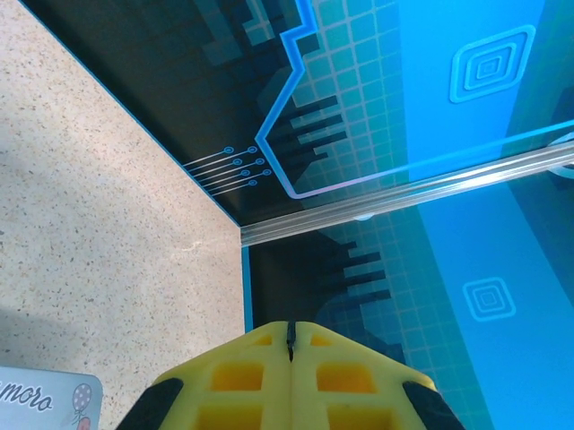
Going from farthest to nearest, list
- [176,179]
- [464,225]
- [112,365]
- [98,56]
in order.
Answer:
[464,225] > [176,179] > [98,56] > [112,365]

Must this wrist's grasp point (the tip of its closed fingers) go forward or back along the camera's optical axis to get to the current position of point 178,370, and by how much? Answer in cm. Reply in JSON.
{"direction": "back", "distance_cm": 2.6}

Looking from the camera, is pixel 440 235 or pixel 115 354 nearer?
pixel 115 354

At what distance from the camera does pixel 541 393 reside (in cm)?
56.7

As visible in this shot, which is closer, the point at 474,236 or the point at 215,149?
the point at 215,149

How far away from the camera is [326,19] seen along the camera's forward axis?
0.455m

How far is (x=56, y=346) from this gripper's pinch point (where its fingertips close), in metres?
0.315

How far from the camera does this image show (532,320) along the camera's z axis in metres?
0.618

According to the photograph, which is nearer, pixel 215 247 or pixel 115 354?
pixel 115 354

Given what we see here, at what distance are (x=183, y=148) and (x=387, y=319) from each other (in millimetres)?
514

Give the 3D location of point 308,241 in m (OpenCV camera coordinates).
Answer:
(0.053, 0.065, 0.838)

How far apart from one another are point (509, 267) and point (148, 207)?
26.11 inches

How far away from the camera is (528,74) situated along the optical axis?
22.42 inches

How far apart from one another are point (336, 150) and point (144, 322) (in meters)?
0.448

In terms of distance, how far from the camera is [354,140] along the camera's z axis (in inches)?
25.89

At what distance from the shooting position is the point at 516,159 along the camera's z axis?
0.742 m

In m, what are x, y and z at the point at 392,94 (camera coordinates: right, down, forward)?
(0.174, -0.198, 0.574)

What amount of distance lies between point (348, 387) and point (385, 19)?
507 millimetres

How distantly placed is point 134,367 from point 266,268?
466 mm

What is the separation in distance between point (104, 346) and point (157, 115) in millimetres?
353

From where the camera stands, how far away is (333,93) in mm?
559

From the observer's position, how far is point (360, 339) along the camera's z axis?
69.2 cm

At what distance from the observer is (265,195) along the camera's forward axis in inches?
30.48

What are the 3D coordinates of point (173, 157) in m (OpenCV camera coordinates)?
(-0.208, -0.105, 0.639)

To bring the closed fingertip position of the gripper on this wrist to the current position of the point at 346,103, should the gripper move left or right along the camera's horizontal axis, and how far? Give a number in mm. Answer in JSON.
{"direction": "right", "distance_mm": 98}

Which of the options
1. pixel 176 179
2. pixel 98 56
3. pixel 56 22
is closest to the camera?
pixel 56 22

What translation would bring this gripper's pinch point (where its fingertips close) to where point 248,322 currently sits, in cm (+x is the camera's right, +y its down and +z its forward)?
(-8.5, 20.2, 67.2)
